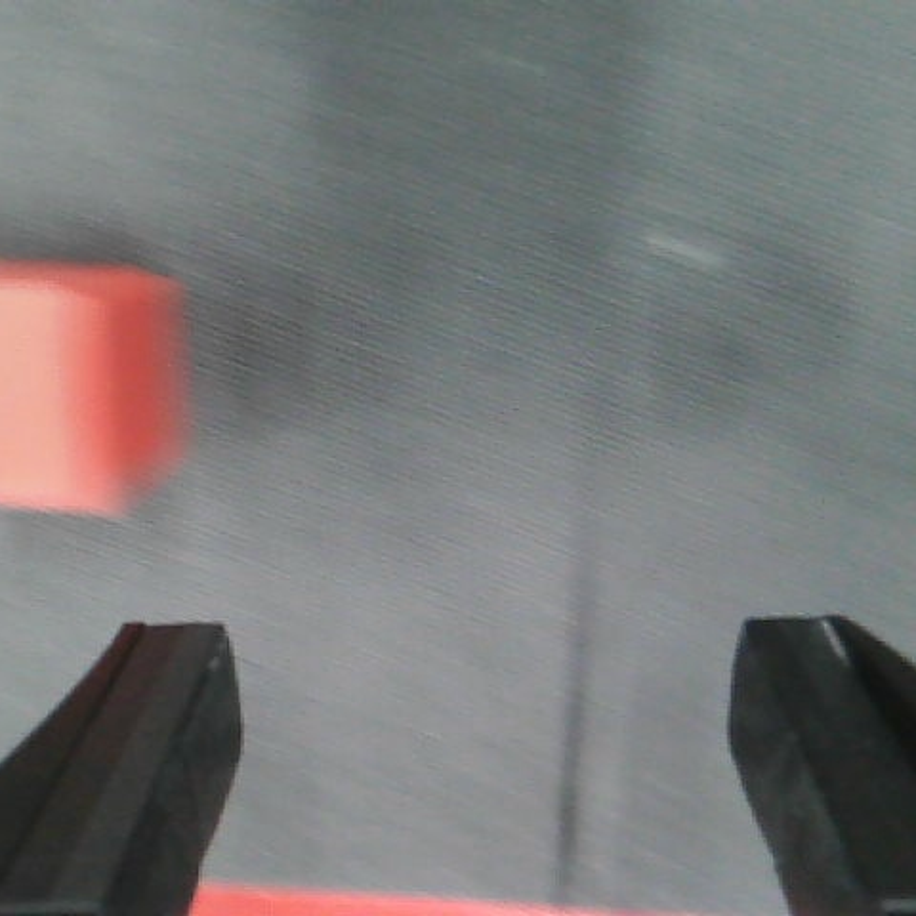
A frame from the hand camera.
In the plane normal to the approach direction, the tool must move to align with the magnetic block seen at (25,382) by 7.3 centimeters to the left and 2.2 centimeters up.
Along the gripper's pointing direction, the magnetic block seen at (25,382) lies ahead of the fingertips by 4.8 centimeters.
